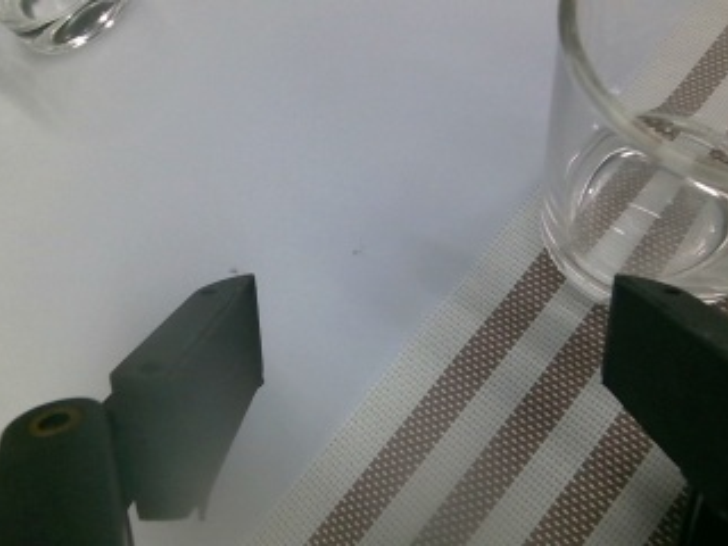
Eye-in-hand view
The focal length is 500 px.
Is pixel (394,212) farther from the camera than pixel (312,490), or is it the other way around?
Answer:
It would be pixel (394,212).
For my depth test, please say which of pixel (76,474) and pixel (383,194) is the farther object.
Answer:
Pixel (383,194) is the farther one.
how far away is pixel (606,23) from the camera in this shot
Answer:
About 18.2 centimeters.
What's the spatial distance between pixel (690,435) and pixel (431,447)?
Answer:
Roughly 8.4 centimeters in a straight line.
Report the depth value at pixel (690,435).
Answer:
Close to 7.2 centimeters.
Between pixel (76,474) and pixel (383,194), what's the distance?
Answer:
roughly 13.9 centimeters
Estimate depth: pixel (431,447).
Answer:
Approximately 14.6 centimeters.
